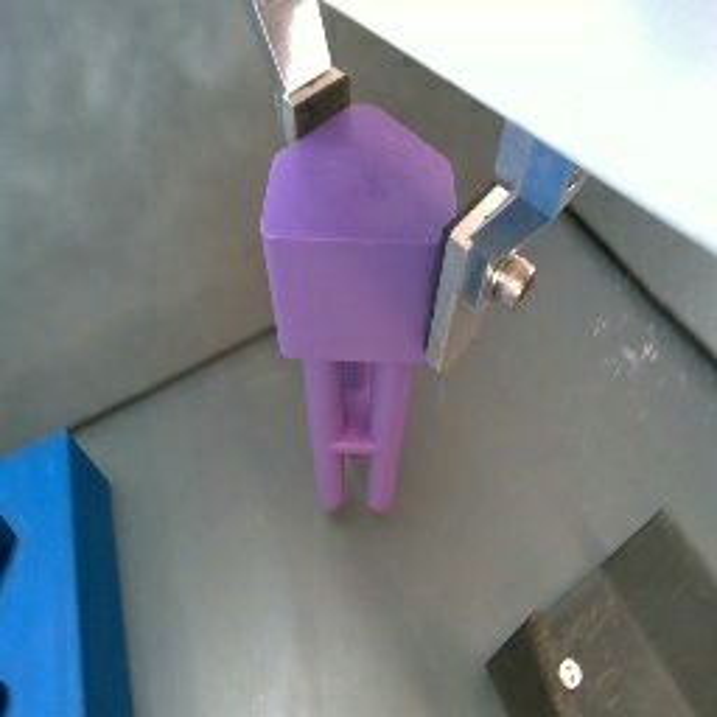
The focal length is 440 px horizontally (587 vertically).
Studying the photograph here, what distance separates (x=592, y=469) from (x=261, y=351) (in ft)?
0.747

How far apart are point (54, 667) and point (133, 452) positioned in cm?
11.7

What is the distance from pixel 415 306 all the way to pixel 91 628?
0.607ft

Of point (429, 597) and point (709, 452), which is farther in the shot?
point (709, 452)

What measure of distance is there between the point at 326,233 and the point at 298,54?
0.143 ft

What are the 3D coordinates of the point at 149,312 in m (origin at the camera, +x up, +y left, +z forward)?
(0.025, 0.136, 0.296)

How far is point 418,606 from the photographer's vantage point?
23.8 cm

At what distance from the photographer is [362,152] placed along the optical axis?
0.492 ft

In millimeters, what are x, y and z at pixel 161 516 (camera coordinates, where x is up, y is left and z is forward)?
(-71, 115, 266)

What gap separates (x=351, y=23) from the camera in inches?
12.36

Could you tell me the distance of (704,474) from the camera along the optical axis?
10.50 inches

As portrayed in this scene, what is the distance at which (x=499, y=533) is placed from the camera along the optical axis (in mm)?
255

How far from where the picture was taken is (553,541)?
25.1cm

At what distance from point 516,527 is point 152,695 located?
0.209m

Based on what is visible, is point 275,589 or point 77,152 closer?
point 275,589

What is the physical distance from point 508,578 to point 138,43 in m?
0.331

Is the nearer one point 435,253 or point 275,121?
point 435,253

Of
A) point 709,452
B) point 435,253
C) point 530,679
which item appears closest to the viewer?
point 435,253

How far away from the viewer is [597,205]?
0.361 m

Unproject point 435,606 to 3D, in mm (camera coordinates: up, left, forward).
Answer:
(-100, -47, 238)

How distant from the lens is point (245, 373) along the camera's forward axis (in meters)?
0.313

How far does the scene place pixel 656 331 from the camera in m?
0.319

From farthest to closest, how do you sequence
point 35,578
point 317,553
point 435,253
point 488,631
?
point 317,553 > point 488,631 > point 35,578 > point 435,253
